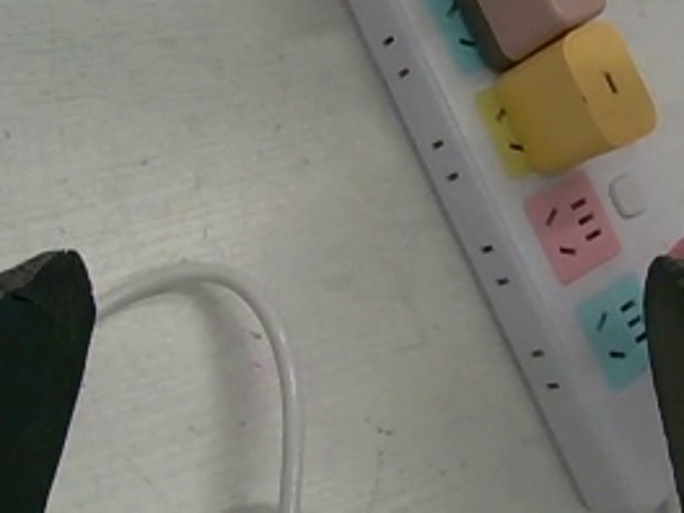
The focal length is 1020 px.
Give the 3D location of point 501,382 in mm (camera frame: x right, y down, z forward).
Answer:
(59, 46, 379)

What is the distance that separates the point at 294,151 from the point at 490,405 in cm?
11.7

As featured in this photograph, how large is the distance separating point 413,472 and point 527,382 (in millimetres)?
58

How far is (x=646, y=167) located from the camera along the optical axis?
42.9 cm

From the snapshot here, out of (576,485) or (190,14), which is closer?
(190,14)

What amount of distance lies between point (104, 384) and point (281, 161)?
3.77 inches

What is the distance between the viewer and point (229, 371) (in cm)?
33.7

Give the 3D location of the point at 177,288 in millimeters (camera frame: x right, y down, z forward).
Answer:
(-53, 10, 334)

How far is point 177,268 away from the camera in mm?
332

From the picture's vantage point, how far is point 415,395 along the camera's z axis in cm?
36.4

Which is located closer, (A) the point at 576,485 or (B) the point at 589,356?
(B) the point at 589,356

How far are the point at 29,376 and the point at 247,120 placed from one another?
0.759ft

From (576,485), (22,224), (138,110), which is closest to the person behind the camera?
(22,224)

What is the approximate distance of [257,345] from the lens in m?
0.343

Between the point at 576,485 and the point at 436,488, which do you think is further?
the point at 576,485

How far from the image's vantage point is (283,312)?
0.348 m

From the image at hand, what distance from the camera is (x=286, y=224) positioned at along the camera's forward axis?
35.4cm

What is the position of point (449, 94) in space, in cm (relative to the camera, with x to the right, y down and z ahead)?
(3.8, -5.7, 35.6)

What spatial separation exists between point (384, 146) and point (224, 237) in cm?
7.2

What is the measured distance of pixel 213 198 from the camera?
0.345 m

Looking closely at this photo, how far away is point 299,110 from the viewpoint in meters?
0.364

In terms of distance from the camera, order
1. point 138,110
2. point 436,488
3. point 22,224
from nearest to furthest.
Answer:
1. point 22,224
2. point 138,110
3. point 436,488

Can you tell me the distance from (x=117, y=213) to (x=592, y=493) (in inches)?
7.76
